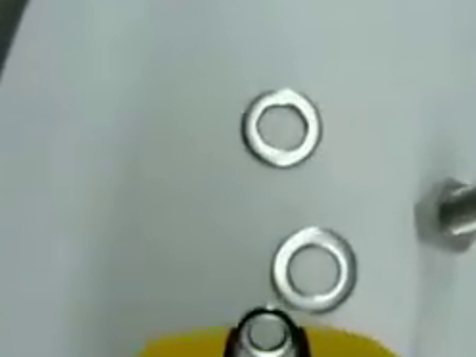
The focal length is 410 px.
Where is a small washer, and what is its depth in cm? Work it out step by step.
Location: (311, 237)
Endpoints: (273, 269), (356, 269)
Size in pixels = 356 - 273 = 83 px
Real size ≈ 3.5 cm
Depth = focal length * real size / size in pixels = 410 * 3.5 / 83 = 17.3 cm
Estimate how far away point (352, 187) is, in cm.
17.2
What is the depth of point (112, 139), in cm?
17.8
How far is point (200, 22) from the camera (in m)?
0.20
